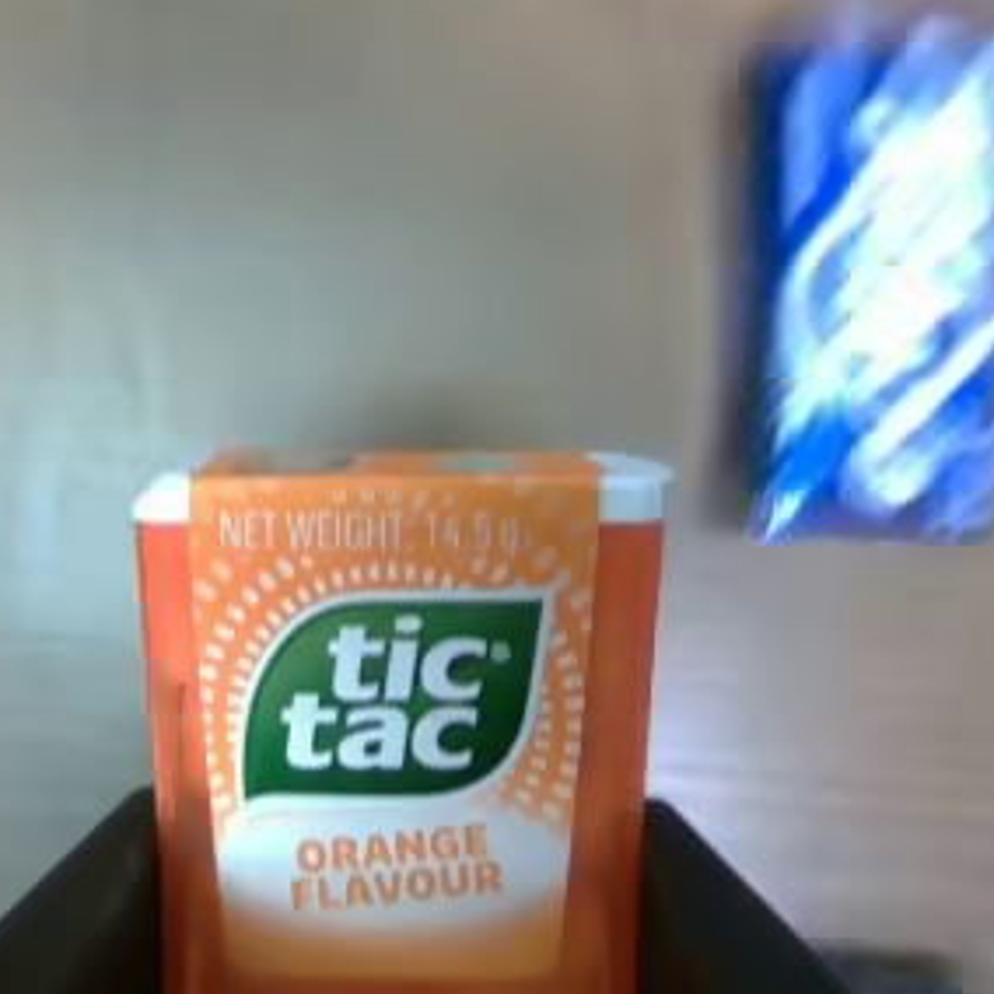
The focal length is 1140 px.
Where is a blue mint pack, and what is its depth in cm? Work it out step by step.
Location: (904, 99)
Edges: (892, 536), (904, 15)
Size in the image = sqrt((904 - 892)^2 + (536 - 15)^2) = 521 px
Real size: about 9.9 cm
Depth = focal length * real size / size in the image = 1140 * 9.9 / 521 = 21.7 cm
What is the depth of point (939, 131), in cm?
20.4
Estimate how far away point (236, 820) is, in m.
0.077
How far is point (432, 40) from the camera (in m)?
0.209
